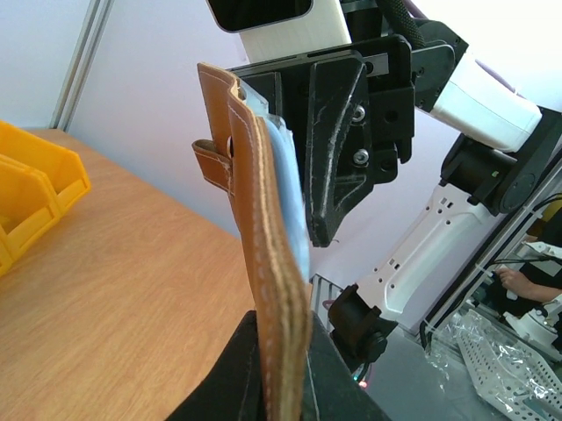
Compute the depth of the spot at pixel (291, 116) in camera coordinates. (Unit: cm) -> 16
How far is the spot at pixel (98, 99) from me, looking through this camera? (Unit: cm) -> 81
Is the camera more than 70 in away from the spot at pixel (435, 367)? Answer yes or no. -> No
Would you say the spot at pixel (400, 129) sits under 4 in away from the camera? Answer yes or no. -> No
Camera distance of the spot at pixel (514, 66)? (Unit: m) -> 0.64
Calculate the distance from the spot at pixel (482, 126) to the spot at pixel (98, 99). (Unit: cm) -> 80
